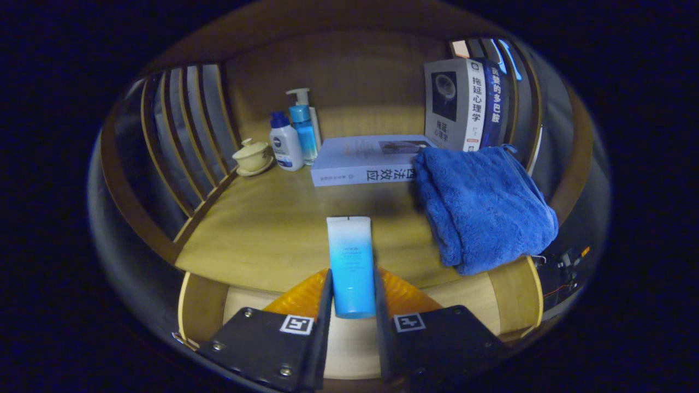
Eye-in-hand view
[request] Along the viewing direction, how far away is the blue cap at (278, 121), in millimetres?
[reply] 271 millimetres
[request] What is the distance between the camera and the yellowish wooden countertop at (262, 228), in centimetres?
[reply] 21.8 centimetres
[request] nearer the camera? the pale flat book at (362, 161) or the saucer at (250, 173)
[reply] The pale flat book
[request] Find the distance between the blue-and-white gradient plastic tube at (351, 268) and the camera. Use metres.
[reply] 0.128 metres
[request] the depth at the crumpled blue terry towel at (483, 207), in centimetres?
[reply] 13.5 centimetres
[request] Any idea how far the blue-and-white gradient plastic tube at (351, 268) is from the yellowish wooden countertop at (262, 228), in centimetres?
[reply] 15.3 centimetres
